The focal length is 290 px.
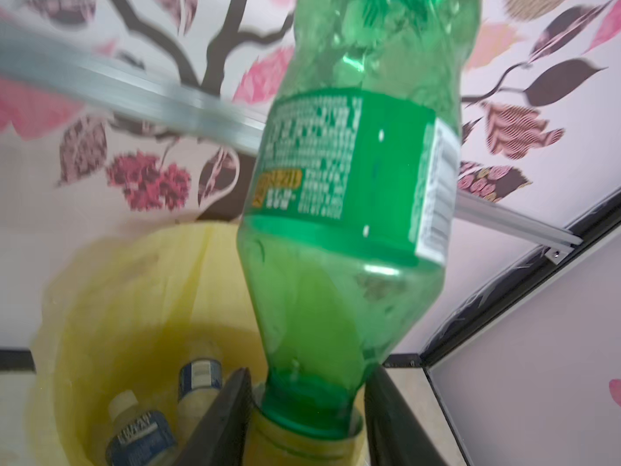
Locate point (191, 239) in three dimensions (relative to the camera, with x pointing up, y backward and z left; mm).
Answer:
(-5, -326, 133)

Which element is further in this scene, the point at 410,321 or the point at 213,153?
the point at 213,153

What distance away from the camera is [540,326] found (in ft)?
2.015

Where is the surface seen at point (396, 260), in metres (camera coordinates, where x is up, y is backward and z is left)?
(-0.005, -0.063, -0.018)

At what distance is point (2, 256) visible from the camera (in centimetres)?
33.8

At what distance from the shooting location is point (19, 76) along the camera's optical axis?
196mm

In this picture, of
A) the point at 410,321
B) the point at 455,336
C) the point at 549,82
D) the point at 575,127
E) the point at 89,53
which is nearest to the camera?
the point at 410,321

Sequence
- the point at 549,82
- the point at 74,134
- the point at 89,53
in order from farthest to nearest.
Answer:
1. the point at 549,82
2. the point at 74,134
3. the point at 89,53

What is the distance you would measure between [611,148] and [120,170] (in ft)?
2.210

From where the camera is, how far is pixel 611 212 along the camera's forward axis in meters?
0.528

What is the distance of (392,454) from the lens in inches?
2.58

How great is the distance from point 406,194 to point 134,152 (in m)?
0.315

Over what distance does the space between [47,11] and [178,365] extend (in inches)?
16.05

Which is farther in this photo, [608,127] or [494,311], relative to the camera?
[494,311]

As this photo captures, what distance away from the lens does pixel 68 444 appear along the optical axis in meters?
0.169

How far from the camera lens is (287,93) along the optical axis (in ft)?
0.254

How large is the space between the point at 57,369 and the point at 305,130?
220 mm

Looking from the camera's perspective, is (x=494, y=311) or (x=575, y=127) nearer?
(x=575, y=127)

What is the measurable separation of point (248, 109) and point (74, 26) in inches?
5.68

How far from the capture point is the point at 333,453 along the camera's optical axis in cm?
7.5

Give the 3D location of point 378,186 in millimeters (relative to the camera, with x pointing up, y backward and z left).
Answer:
(10, -63, -15)

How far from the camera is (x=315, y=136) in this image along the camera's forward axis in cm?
6.8

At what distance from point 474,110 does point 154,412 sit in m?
0.513
